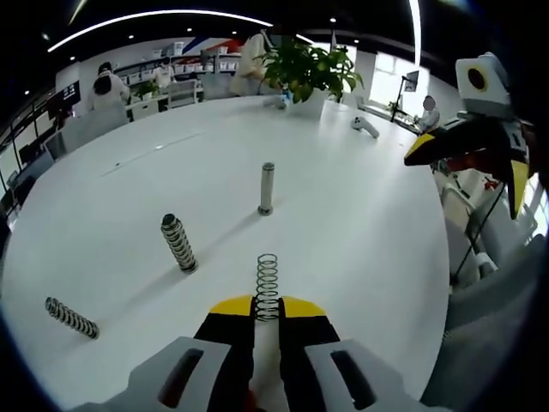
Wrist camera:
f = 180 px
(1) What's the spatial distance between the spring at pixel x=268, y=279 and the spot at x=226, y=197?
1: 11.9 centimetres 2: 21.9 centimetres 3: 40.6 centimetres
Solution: 1: 11.9 centimetres
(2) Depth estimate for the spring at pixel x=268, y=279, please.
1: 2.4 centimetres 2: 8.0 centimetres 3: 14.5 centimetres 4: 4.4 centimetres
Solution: 3: 14.5 centimetres
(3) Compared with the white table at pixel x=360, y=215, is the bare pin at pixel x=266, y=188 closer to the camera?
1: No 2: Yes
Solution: 2: Yes
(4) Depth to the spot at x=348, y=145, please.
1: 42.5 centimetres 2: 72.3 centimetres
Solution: 1: 42.5 centimetres
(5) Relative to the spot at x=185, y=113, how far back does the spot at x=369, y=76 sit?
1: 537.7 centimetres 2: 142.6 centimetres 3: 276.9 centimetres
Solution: 3: 276.9 centimetres
